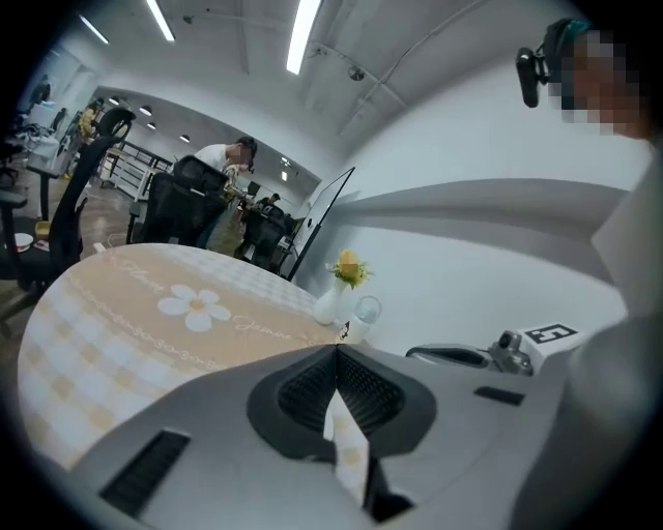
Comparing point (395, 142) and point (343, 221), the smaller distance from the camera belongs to point (395, 142).
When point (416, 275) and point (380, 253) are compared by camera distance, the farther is point (380, 253).
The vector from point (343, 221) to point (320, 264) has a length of 0.54 meters.
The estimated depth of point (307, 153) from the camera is 2.42 meters.
